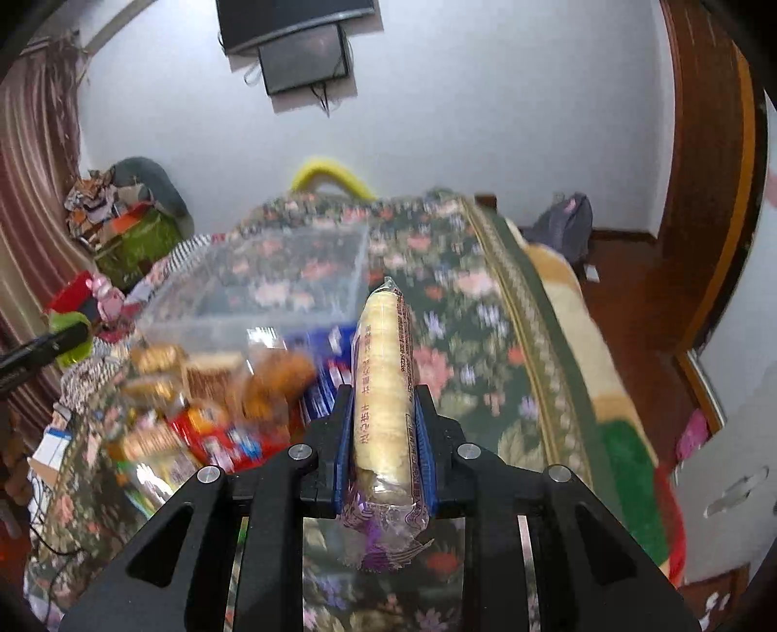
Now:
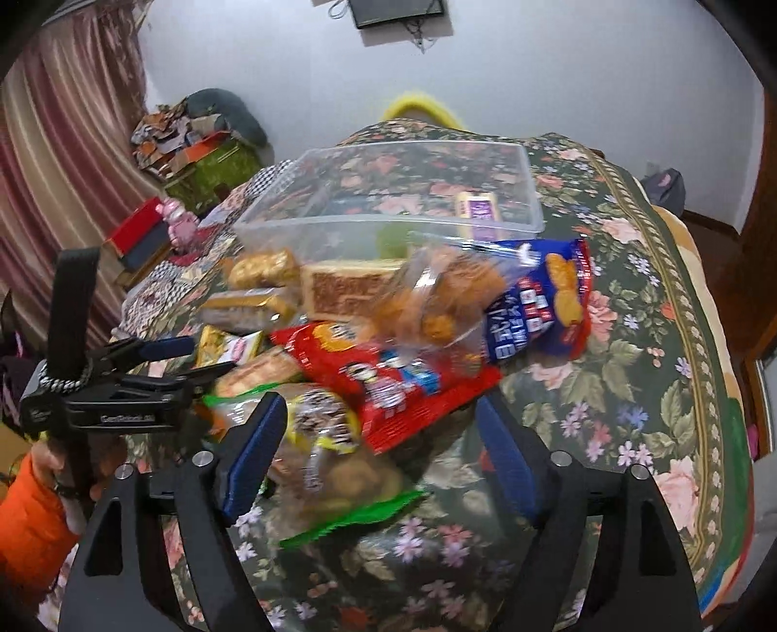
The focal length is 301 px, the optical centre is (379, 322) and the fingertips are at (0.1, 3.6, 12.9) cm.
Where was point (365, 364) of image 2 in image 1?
[214, 438]
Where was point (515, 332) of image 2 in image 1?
[330, 403]
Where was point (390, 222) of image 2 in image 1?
[253, 319]
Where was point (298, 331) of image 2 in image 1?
[180, 413]
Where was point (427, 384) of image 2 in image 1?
[252, 451]
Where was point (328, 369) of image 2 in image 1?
[194, 441]
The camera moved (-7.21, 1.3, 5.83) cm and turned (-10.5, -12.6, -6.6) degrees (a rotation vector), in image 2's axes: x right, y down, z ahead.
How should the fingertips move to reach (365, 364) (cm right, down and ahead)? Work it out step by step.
In image 1: (214, 438)
Lens distortion: too large to triangulate
Depth by eye ~ 15.3 cm
Right of the camera = (x - centre x) * depth / focal length = (365 - 379) * 15.3 / 301 = -0.7 cm
Down from the camera = (y - centre y) * depth / focal length = (364 - 322) * 15.3 / 301 = 2.1 cm
From the fingertips = (right, down, depth) - fingertips = (-0.7, 2.1, 15.3) - (0.1, 3.6, 12.9) = (-0.8, -1.5, 2.4) cm
If I closed now, would that point be between the fingertips? no
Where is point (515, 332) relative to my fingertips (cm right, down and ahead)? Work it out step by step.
In image 1: (330, 403)
Lens distortion: too large to triangulate
Depth by eye ~ 16.4 cm
Right of the camera ~ 8.0 cm
Down from the camera ~ 0.5 cm
From the fingertips = (right, down, depth) - fingertips = (8.0, 0.5, 16.4) - (0.1, 3.6, 12.9) = (7.9, -3.1, 3.5) cm
If I closed now, would that point be between the fingertips? no
